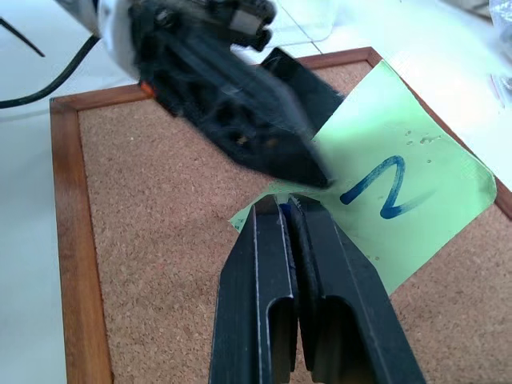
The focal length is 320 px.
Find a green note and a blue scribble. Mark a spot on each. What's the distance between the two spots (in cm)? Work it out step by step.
Green note: at (410, 187), depth ≈ 10.5 cm
Blue scribble: at (390, 211), depth ≈ 10.7 cm
Gap across the image ≈ 1.0 cm
Depth gap = 10.7 - 10.5 = 0.2 cm
Straight-line distance = sqrt(gap across the image^2 + depth gap^2) = sqrt(1.0^2 + 0.2^2) = 1.0 cm
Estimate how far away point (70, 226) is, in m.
0.181
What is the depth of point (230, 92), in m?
0.105
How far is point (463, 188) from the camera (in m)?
0.099
